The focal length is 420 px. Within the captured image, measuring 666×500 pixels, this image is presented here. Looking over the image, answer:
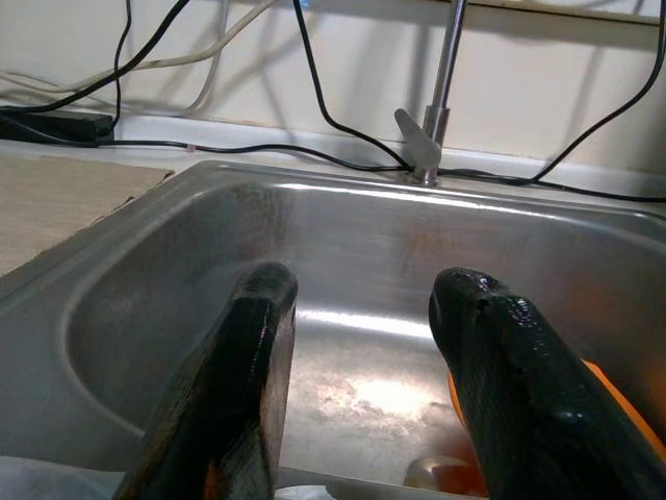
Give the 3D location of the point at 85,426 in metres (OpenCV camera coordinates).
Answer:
(-0.085, 0.061, 0.140)

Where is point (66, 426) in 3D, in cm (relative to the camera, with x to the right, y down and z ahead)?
(-8.9, 5.9, 13.6)

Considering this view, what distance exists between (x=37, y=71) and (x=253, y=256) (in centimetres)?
36.9

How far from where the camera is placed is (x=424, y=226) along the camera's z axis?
464 millimetres

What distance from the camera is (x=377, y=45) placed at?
19.32 inches

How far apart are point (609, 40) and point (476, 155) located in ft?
0.63

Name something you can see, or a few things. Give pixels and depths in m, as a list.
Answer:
- tap (437,99): 0.454 m

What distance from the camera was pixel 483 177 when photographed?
20.91 inches

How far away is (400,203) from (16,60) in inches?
19.83

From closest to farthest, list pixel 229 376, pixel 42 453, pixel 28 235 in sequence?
1. pixel 229 376
2. pixel 42 453
3. pixel 28 235

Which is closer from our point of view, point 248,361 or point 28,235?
point 248,361

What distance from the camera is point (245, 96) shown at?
1.715 feet

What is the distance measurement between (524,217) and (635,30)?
25.5cm

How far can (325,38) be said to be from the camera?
1.607 feet

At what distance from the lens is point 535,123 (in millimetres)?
520

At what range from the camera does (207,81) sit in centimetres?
51.1

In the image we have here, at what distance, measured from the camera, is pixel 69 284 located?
217 millimetres

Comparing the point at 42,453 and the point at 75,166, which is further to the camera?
the point at 75,166
